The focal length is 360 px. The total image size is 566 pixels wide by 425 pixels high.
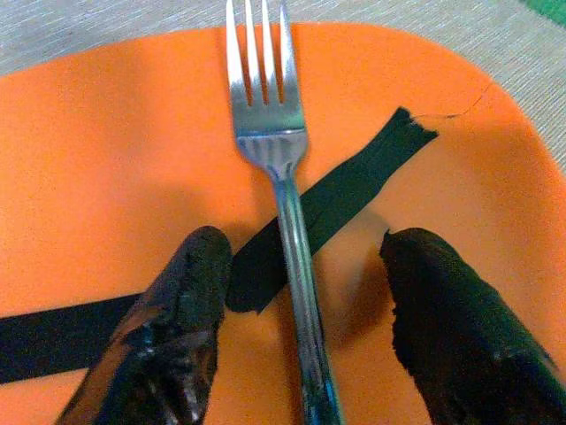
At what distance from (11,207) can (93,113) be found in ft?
0.123

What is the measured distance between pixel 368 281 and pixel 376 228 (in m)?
0.017

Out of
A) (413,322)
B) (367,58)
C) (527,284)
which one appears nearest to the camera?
(413,322)

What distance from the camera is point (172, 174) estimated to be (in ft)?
0.381

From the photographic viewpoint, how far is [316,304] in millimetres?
95

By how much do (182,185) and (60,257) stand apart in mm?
41

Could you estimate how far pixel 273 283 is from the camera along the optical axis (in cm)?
10.3

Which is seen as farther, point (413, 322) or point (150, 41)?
point (150, 41)

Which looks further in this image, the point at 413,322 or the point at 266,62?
the point at 266,62

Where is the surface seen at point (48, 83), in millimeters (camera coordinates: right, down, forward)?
(-76, -40, 115)

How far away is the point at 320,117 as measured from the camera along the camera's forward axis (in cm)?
12.6

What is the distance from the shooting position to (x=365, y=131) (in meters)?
0.126

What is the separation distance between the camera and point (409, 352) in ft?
0.279

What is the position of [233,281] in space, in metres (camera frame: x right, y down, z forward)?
(-0.014, 0.021, 0.103)

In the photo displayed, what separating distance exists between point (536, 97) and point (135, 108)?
6.14 inches

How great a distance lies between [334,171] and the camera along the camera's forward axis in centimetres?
11.8

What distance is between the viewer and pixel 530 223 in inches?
4.37

